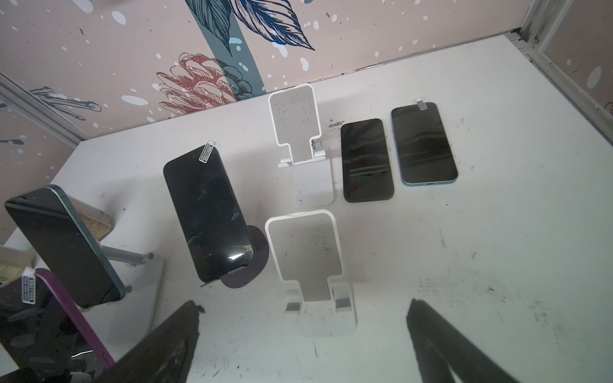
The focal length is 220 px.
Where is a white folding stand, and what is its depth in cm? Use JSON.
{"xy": [303, 234], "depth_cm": 19.6}
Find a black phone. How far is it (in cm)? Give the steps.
Pixel: (367, 173)
Edge pixels: (342, 165), (388, 157)
Size in the image = sqrt((388 - 342)^2 + (165 - 157)^2) = 47 px
Real size ≈ 7.1 cm
Depth = focal length * real size / size in the image = 220 * 7.1 / 47 = 33.2 cm
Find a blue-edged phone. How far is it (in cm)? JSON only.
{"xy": [84, 259], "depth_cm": 25.2}
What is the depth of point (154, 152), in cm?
51.9
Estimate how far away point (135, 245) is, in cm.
38.4
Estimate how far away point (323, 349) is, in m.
0.237
